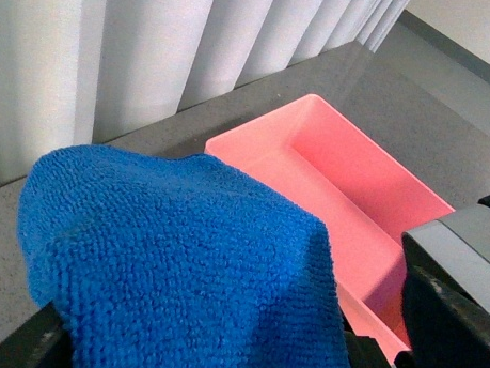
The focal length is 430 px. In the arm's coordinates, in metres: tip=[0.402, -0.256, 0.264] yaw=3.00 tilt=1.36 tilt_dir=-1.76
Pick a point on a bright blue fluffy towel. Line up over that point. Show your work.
Bright blue fluffy towel: pixel (186, 278)
Going straight down, the gripper lands at: (247, 284)
Offset right in the image ~ -0.017 m
Offset up in the image ~ -0.004 m
Image right, in the arm's axes = (cos(yaw), sin(yaw)) = (cos(3.00), sin(3.00)) = (-0.990, 0.141)
Image up, in the arm's axes = (-sin(yaw), cos(yaw)) = (-0.141, -0.990)
Move = offset right * image right + offset up * image up = -0.017 * (-0.990, 0.141) + (-0.004) * (-0.141, -0.990) = (0.017, 0.002) m
Target = tip + move = (0.402, -0.256) + (0.017, 0.002) = (0.419, -0.254) m
Distance to move = sqrt(0.017**2 + 0.002**2) = 0.017 m
Lined up before the move (within 0.02 m)? 0.017 < 0.02, so yes
